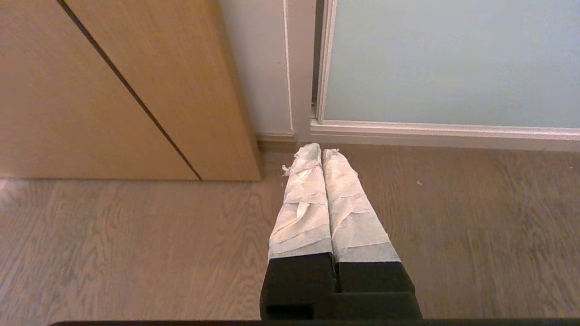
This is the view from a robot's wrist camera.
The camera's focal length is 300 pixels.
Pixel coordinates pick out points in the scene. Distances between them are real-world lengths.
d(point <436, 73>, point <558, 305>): 568 millimetres
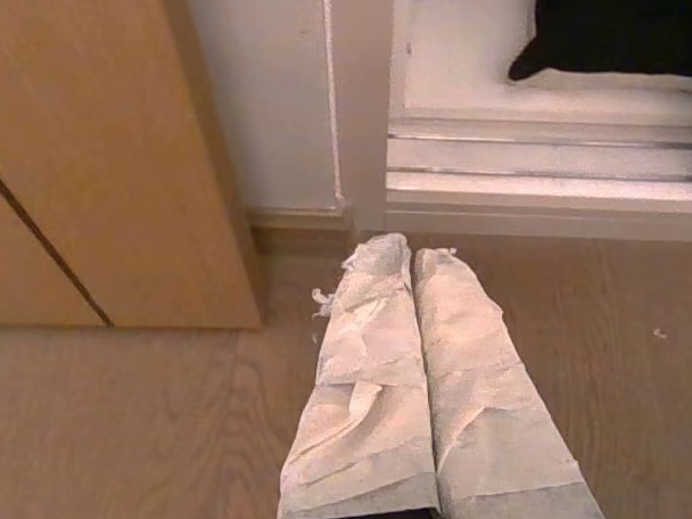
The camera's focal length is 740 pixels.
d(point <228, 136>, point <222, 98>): 52 millimetres
